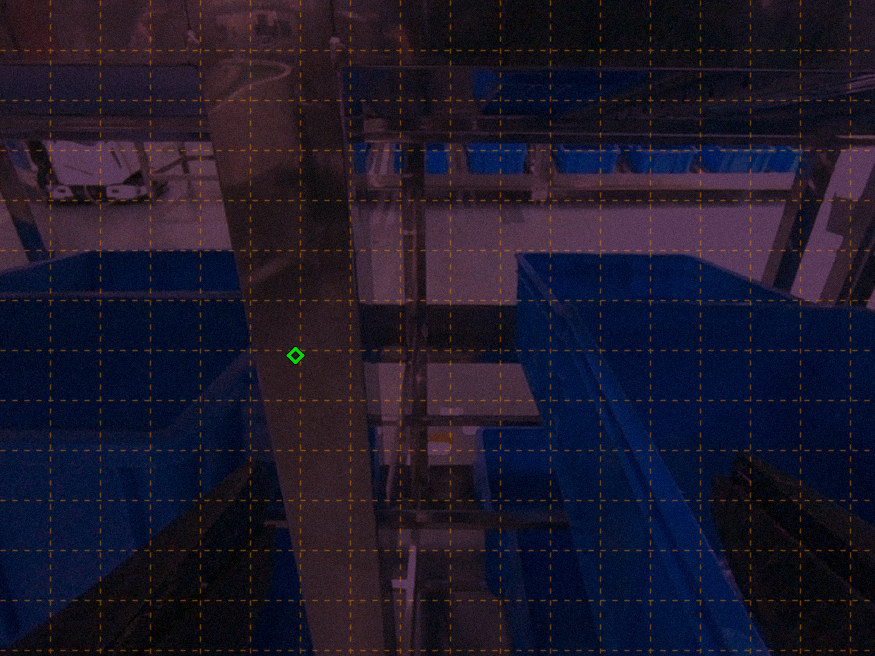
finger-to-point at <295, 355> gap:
10.8 centimetres
